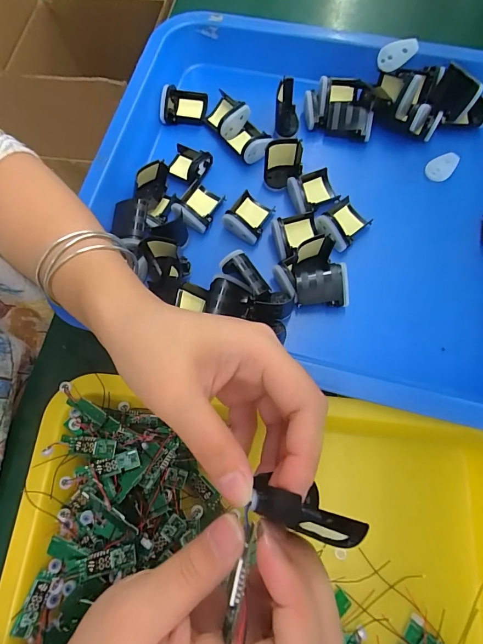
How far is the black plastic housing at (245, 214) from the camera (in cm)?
31.0
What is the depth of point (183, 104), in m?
0.340
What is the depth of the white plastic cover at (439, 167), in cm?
32.6
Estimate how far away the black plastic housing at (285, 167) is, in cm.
31.3
